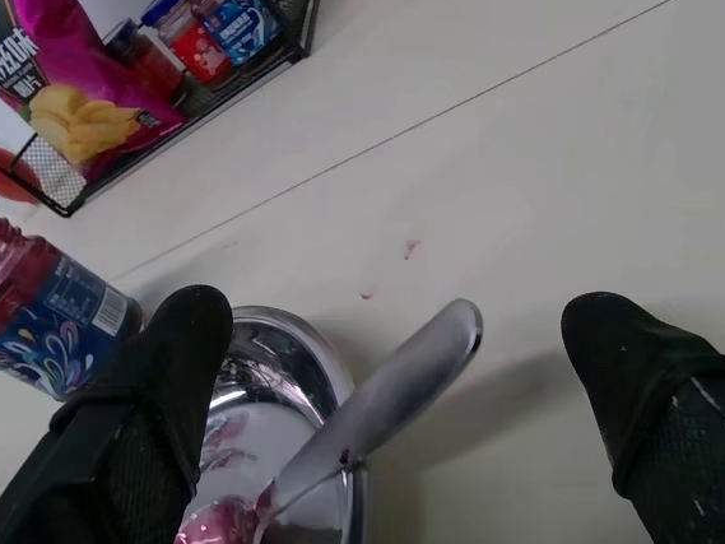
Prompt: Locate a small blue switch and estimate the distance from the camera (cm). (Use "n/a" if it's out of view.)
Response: n/a

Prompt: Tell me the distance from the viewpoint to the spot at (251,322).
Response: It's 14.7 cm away.

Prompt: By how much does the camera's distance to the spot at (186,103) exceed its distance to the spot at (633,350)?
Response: Looks like 40.6 cm.

